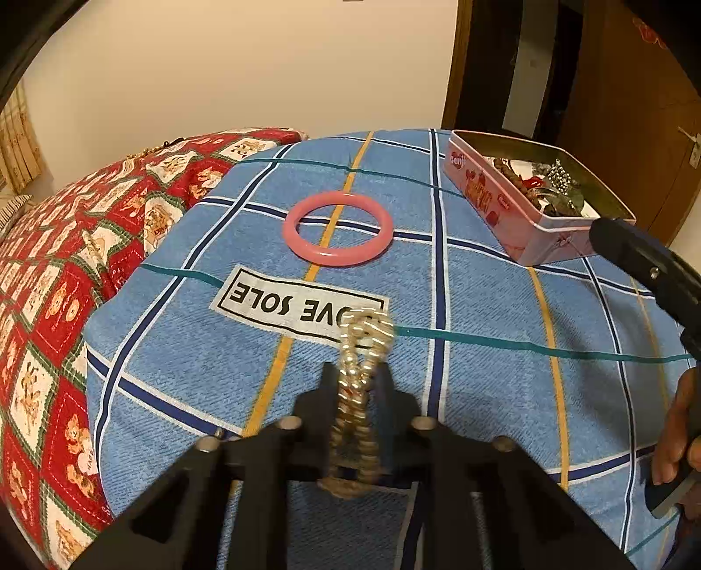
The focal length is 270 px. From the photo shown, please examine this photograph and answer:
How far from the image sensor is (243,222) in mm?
181

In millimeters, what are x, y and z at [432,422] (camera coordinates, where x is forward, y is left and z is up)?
(78, -25, -38)

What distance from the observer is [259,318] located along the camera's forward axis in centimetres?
14.0

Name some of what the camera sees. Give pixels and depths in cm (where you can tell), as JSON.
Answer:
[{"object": "pearl necklace", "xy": [359, 395]}, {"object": "blue checked blanket", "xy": [482, 307], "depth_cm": 15.1}]

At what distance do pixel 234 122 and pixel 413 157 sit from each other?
4.221 ft

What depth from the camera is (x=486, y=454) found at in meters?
0.062

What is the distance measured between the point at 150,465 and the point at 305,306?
119mm

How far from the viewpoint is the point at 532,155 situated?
0.255 metres

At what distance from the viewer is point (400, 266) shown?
0.556 feet

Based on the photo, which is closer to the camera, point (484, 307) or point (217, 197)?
point (484, 307)

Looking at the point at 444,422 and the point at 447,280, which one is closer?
the point at 444,422

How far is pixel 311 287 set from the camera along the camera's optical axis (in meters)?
0.157

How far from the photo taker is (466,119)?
2.181 metres

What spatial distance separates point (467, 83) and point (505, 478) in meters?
3.046

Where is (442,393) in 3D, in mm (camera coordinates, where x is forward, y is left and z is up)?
(120, -43, -44)

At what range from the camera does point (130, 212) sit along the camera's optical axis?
209mm

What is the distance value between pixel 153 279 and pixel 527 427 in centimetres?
23.2

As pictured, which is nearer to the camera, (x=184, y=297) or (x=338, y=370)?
(x=338, y=370)
